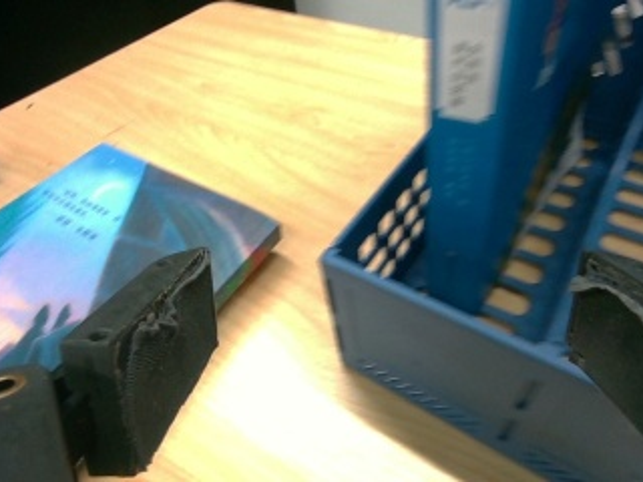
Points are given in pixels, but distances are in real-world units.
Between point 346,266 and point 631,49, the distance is 26.0 cm.
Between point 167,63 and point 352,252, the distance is 42.4 cm.
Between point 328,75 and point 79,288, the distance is 30.7 cm.
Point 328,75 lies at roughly 44.1 cm from the camera.
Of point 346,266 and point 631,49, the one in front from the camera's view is point 346,266.
